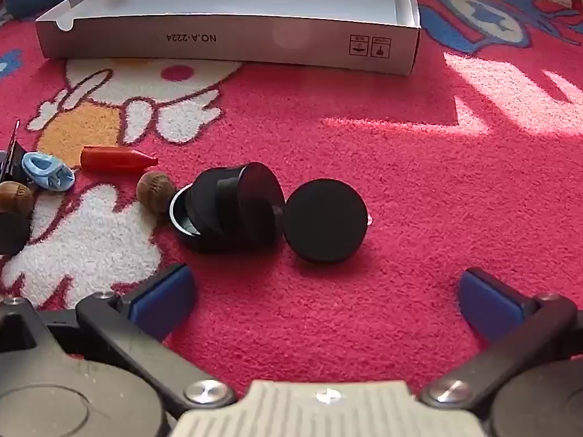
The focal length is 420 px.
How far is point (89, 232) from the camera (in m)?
0.16
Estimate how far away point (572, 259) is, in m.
0.16
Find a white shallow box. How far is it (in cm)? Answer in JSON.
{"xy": [295, 5], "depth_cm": 35.9}
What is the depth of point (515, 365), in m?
0.06
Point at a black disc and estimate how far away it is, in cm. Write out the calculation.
Pixel: (327, 220)
Edges: (283, 220), (368, 220)
Span in the image = 368 - 283 = 85 px
Actual span: about 3.2 cm
Depth = focal length * actual span / span in the image = 420 * 3.2 / 85 = 15.8 cm
